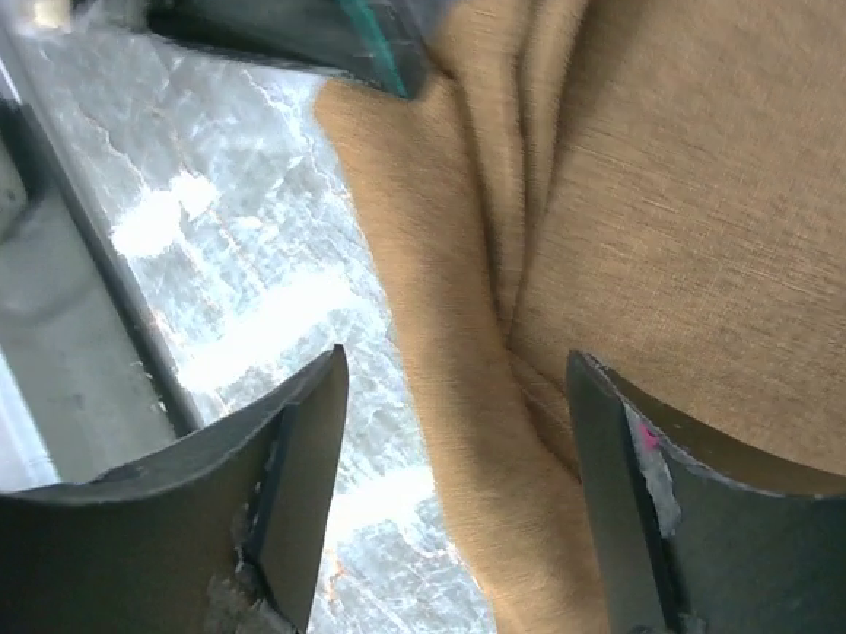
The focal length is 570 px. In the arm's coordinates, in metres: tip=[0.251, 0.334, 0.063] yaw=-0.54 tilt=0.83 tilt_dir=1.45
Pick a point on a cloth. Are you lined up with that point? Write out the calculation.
Cloth: at (660, 163)
Spot straight below the gripper: (520, 327)
Gap right in the image ≈ 0.045 m
Gap up in the image ≈ 0.054 m
Image right, in the arm's axes = (cos(yaw), sin(yaw)) = (cos(-0.54), sin(-0.54)) = (0.858, -0.514)
Image up, in the arm's axes = (-sin(yaw), cos(yaw)) = (0.514, 0.858)
Move = gap right × image right + gap up × image up = 0.045 × (0.858, -0.514) + 0.054 × (0.514, 0.858) = (0.066, 0.023) m
Target = tip + move = (0.251, 0.334) + (0.066, 0.023) = (0.317, 0.357) m
Length of the move = √(0.066² + 0.023²) = 0.070 m
Lined up (within 0.02 m)? 0.070 ≥ 0.02, so no
